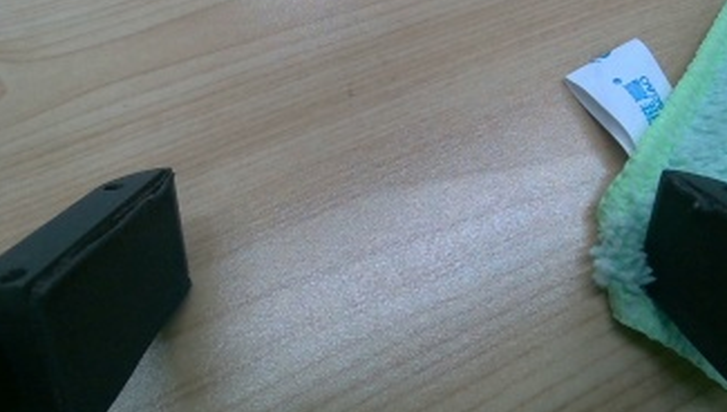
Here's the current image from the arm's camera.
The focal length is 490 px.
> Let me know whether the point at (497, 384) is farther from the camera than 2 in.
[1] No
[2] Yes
2
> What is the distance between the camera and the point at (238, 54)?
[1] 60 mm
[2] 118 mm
2
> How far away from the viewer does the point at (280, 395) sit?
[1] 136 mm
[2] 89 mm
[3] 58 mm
2
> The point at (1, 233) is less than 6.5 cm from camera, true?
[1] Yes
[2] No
2
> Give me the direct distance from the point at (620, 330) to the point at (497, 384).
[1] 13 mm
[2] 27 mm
2
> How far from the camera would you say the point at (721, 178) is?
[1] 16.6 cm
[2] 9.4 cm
2
